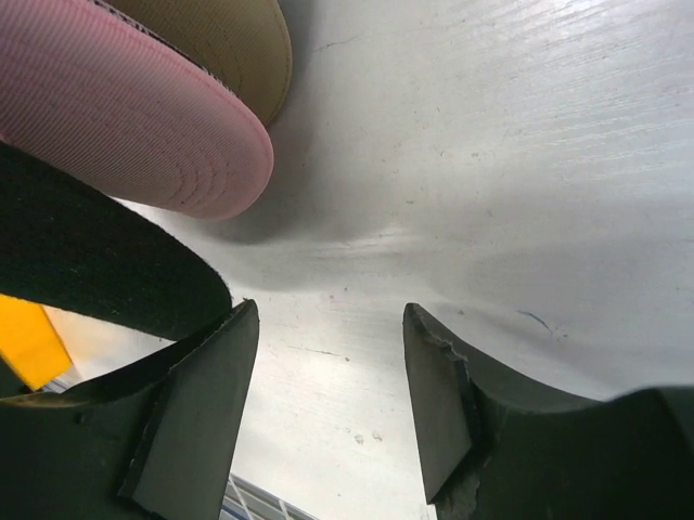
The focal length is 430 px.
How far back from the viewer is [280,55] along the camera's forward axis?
5.58 inches

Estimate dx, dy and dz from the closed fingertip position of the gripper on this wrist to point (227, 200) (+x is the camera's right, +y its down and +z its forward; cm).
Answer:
(-3.7, -4.0, 0.2)

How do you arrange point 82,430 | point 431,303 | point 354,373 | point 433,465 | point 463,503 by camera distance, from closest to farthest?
point 82,430, point 463,503, point 433,465, point 431,303, point 354,373

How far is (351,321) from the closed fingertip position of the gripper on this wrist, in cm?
4.9

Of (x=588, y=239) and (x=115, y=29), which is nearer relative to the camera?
(x=115, y=29)

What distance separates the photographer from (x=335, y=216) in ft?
0.575

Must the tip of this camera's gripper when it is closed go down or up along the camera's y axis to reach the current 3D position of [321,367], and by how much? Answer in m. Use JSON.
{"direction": "down", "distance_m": 0.038}

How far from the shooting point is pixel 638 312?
12.2 cm

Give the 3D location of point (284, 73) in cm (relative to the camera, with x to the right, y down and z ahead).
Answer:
(-2.2, -6.8, 14.9)

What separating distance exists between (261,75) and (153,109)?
51 millimetres

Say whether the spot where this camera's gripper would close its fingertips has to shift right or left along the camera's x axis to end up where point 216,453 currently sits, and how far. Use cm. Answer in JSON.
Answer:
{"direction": "left", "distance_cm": 2.7}

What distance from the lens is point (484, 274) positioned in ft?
0.480

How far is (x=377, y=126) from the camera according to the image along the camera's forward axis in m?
0.146

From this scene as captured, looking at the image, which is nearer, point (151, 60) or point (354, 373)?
point (151, 60)

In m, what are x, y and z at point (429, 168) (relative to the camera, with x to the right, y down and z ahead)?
(0.028, -0.033, 0.142)

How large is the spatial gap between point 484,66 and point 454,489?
0.108 metres

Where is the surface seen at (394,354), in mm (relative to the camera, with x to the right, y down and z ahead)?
(21, 39, 190)

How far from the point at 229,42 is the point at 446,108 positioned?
0.068 meters

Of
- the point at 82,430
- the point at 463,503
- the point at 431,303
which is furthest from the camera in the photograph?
the point at 431,303

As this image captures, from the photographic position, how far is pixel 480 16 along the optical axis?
0.114 metres

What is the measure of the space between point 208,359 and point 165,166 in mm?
58

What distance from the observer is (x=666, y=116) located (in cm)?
10.0

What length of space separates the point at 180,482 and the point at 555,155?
12.2cm

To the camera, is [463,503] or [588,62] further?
[588,62]

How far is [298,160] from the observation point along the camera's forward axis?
17.4 centimetres

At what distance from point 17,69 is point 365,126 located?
0.321ft

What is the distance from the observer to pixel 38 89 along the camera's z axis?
8.6 cm
